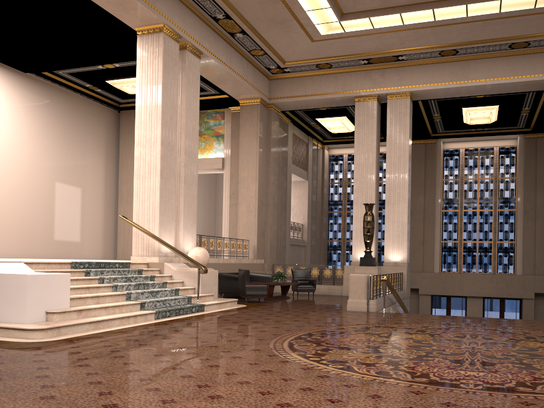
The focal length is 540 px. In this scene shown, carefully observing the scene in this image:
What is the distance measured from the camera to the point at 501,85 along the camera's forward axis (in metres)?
16.1

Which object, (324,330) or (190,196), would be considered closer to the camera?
(324,330)

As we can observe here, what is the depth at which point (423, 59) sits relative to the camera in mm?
16664

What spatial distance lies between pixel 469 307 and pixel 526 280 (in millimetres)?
2427

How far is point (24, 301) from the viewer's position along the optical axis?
7.21 meters

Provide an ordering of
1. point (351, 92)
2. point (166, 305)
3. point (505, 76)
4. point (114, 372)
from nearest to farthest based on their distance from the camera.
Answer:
point (114, 372) < point (166, 305) < point (505, 76) < point (351, 92)

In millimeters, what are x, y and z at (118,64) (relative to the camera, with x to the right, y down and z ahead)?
(-4309, -3906, 15725)

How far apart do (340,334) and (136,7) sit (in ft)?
27.1

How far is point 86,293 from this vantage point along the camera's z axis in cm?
894

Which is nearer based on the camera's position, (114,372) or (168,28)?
(114,372)

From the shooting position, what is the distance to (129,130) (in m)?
19.8

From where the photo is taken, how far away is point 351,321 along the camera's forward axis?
9.56 meters

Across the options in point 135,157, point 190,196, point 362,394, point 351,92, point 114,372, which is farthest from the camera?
point 351,92

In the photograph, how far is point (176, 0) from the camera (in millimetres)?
13069

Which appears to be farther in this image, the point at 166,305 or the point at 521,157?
the point at 521,157

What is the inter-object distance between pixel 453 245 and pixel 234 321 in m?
16.1

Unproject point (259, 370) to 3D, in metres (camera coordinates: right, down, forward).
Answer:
(-0.12, 1.61, 5.11)

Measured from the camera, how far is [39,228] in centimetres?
1641

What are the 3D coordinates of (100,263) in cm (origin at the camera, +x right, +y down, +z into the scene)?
(-340, 119, 1072)

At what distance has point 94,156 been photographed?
18903 mm

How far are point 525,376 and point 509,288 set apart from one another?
17.6 meters

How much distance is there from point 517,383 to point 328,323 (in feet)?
15.0

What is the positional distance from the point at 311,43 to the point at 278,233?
21.7 ft
